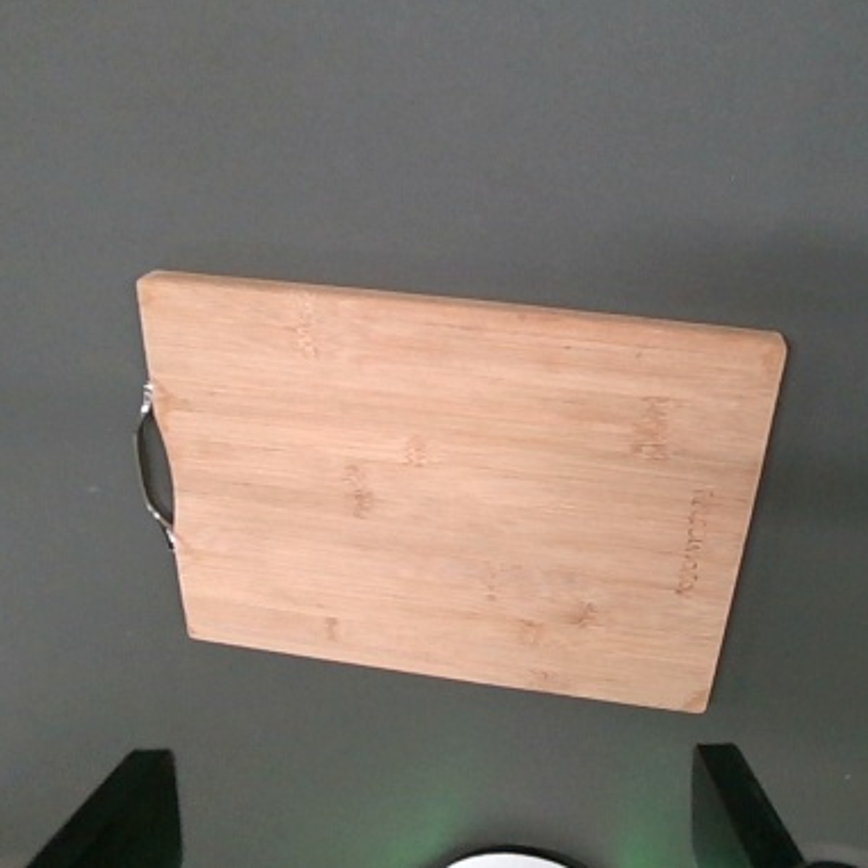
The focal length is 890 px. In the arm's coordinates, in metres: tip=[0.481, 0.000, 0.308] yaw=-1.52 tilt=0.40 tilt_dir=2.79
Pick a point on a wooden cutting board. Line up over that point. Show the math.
Wooden cutting board: pixel (479, 493)
Spot straight below the gripper: (573, 324)
Gap right in the picture ≈ -0.049 m
Gap up in the picture ≈ -0.098 m
Picture right, in the arm's axes = (cos(yaw), sin(yaw)) = (cos(-1.52), sin(-1.52)) = (0.051, -0.999)
Picture up, in the arm's axes = (-sin(yaw), cos(yaw)) = (0.999, 0.051)
Move = gap right × picture right + gap up × picture up = -0.049 × (0.051, -0.999) + (-0.098) × (0.999, 0.051) = (-0.100, 0.044) m
Goal = tip + move = (0.481, 0.000) + (-0.100, 0.044) = (0.381, 0.044) m
Length of the move = √((-0.100)² + 0.044²) = 0.109 m
Lined up before the move (within 0.02 m)? 0.109 ≥ 0.02, so no
